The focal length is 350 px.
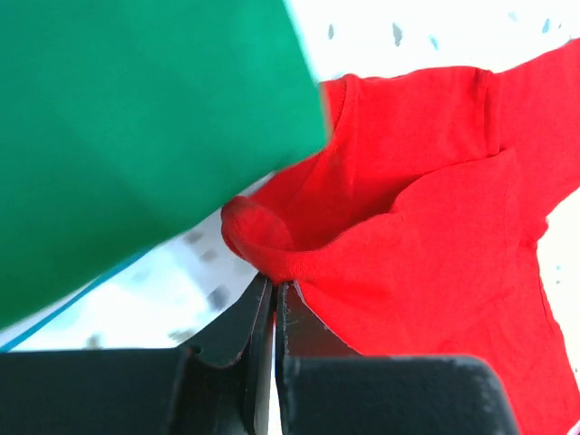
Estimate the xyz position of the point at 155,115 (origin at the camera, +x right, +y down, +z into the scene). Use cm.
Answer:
(-6.6, -4.9, 16.5)

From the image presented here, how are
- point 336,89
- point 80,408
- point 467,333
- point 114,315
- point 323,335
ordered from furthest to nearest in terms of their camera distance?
point 467,333 > point 336,89 > point 114,315 > point 323,335 > point 80,408

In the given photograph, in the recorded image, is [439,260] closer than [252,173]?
No

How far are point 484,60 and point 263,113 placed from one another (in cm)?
24.1

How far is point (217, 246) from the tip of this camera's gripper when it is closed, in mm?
90

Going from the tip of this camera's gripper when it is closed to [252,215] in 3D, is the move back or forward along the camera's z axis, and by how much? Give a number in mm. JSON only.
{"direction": "forward", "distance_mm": 44}

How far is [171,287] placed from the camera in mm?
219

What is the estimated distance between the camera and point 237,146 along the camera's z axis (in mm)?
179

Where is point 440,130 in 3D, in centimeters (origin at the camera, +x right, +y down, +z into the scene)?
(11.3, -6.9, 27.3)

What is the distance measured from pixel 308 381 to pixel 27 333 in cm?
21.3

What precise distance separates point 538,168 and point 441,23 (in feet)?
0.520

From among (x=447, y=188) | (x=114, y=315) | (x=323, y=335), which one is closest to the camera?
(x=323, y=335)

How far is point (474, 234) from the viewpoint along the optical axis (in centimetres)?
30.7

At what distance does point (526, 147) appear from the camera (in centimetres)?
31.3

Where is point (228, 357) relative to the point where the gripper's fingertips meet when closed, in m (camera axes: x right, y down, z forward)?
(-0.005, 0.002, -0.081)

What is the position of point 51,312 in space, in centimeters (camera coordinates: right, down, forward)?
(-13.2, 4.9, 18.9)

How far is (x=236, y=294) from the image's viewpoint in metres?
0.240

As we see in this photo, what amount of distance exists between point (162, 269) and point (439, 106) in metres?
0.231

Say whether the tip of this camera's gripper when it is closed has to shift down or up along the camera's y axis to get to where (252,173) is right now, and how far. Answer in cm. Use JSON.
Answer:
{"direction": "up", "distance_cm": 4.9}

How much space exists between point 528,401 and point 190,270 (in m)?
0.388

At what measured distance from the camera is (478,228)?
307 millimetres

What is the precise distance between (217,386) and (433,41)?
1.018 feet

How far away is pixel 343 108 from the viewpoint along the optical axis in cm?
23.0

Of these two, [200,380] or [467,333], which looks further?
[467,333]

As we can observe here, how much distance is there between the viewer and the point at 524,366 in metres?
0.375

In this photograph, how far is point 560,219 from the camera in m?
0.414

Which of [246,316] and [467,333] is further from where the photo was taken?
[467,333]
